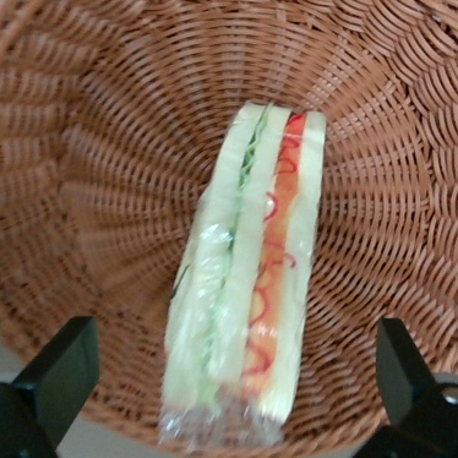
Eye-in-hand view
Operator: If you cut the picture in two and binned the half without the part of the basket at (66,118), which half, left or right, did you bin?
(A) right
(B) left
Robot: A
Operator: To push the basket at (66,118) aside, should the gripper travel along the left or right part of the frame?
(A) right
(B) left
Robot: B
